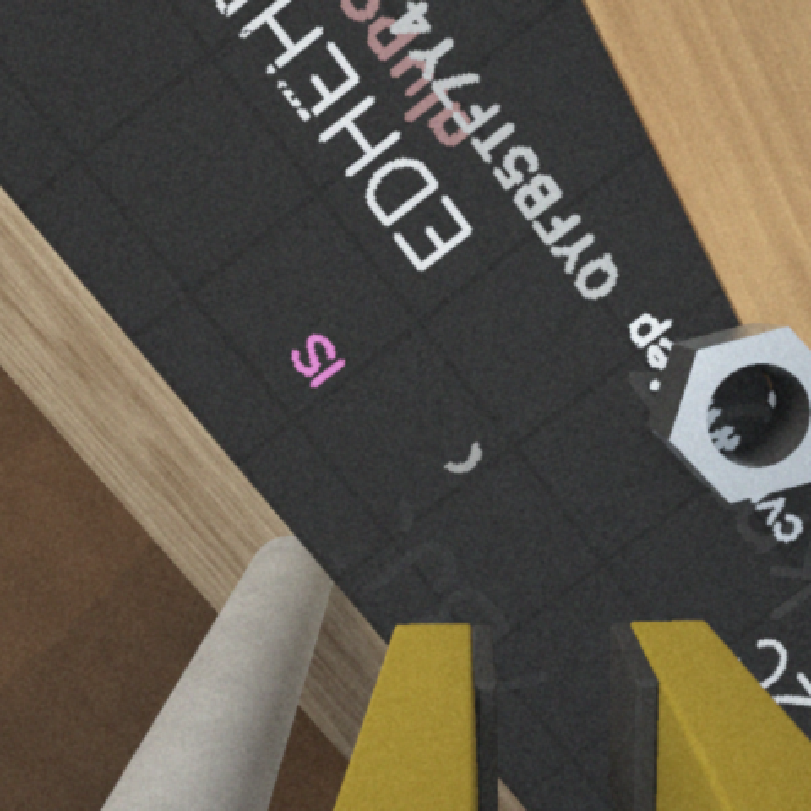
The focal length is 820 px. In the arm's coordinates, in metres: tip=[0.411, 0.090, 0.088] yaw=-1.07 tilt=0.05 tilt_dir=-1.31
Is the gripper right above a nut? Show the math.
Nut: pixel (788, 428)
Spot straight below the gripper: (505, 556)
Gap right in the image ≈ 0.047 m
Gap up in the image ≈ 0.025 m
Image right, in the arm's axes = (cos(yaw), sin(yaw)) = (cos(-1.07), sin(-1.07)) = (0.480, -0.877)
Image up, in the arm's axes = (-sin(yaw), cos(yaw)) = (0.877, 0.480)
Move = gap right × image right + gap up × image up = 0.047 × (0.480, -0.877) + 0.025 × (0.877, 0.480) = (0.044, -0.029) m
New position = tip + move = (0.411, 0.090) + (0.044, -0.029) = (0.455, 0.061) m
Length of the move = √(0.044² + (-0.029)²) = 0.053 m
Lined up (within 0.02 m)? 0.053 ≥ 0.02, so no
